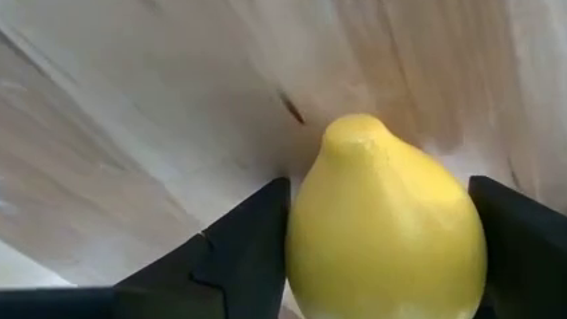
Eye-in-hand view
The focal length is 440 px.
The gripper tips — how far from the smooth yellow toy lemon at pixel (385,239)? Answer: I estimate 1.1 inches.
